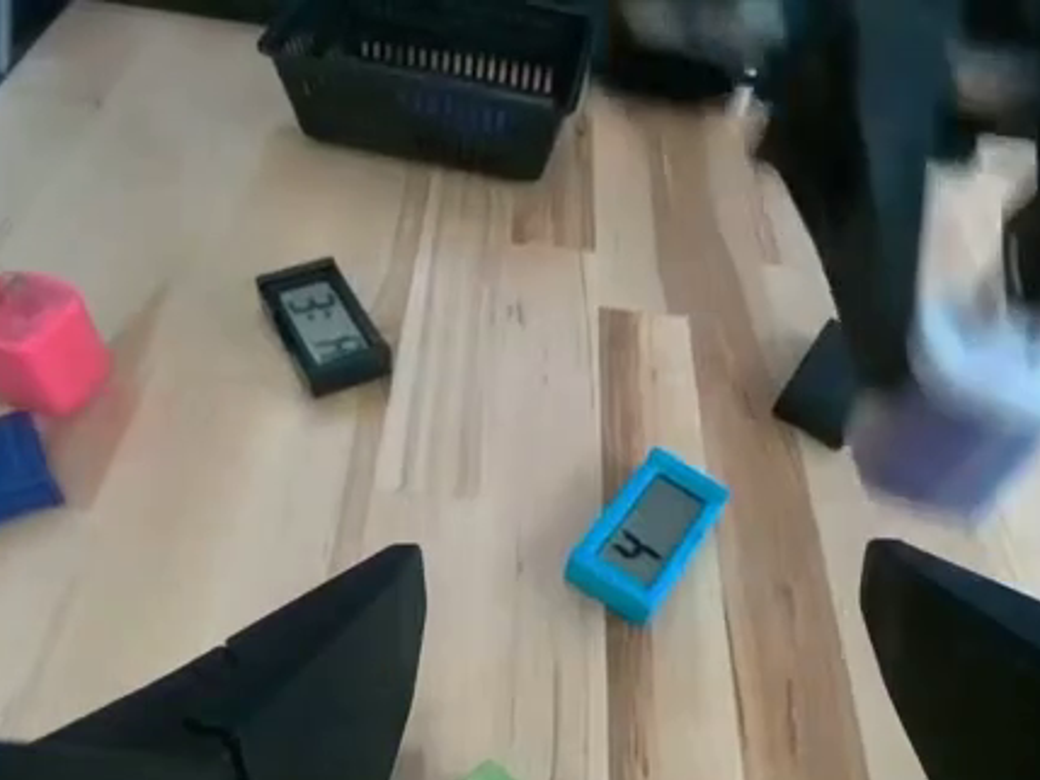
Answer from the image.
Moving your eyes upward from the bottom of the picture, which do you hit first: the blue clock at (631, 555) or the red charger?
The blue clock
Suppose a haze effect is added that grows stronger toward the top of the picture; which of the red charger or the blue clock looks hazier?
The red charger
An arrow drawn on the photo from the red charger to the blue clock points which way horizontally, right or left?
Right
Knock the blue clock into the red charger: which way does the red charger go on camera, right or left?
Left
